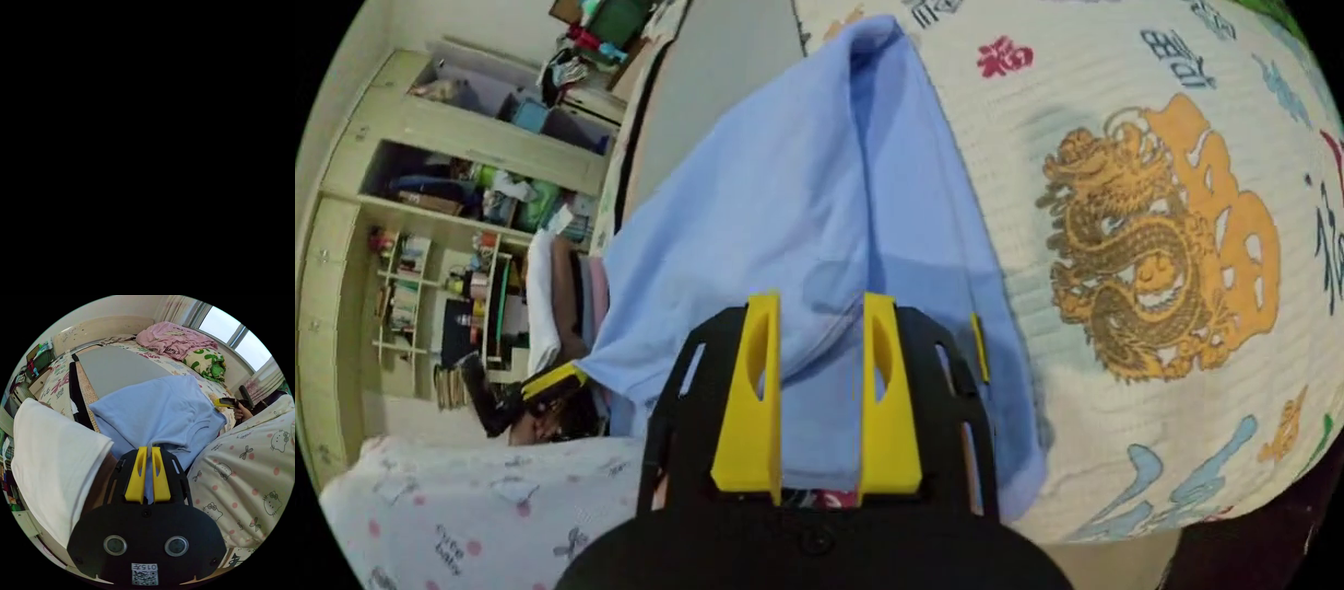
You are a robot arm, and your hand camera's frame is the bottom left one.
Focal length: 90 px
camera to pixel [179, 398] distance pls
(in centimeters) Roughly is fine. 39 centimeters
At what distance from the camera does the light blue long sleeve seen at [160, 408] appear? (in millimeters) 340 millimeters
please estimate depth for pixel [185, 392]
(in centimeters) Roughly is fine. 42 centimeters
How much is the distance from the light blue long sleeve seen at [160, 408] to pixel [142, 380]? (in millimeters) 220 millimeters
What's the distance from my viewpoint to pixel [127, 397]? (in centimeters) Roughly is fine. 32 centimeters
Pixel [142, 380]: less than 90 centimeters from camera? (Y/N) Y
